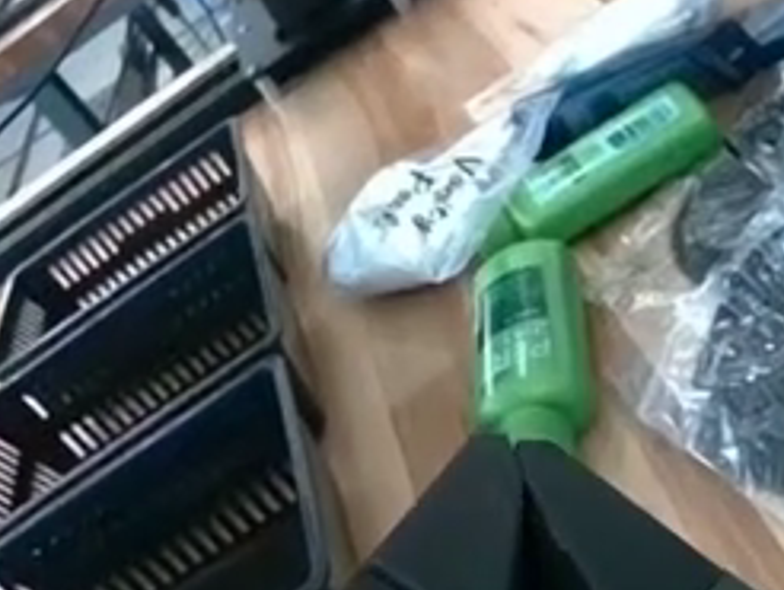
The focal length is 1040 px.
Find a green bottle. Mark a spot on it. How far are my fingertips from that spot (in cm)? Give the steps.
Where the fingertips would meet: at (519, 504), depth ≈ 11.0 cm
Green bottle: at (533, 368), depth ≈ 31.9 cm
Ahead = object depth - fingertip depth = 31.9 - 11.0 = 20.9 cm
Right of the fingertips ≈ 2.4 cm
Down from the fingertips ≈ -0.5 cm
Straight-line distance = √(ahead² + right² + down²) = √(20.9² + 2.4² + (-0.5)²) = 21.0 cm
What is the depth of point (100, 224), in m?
0.570
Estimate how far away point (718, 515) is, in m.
0.270
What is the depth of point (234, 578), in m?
0.359
